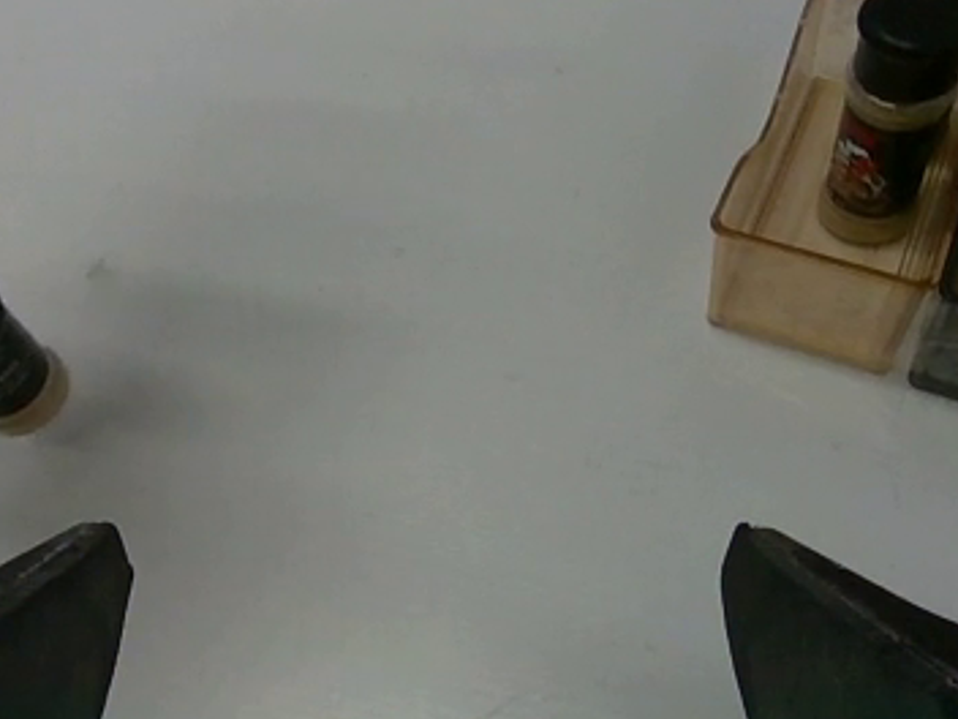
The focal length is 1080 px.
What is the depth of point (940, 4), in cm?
36.9
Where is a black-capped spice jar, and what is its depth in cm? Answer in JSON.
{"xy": [921, 25], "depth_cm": 36.6}
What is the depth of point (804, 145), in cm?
47.9
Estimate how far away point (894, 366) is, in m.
0.420
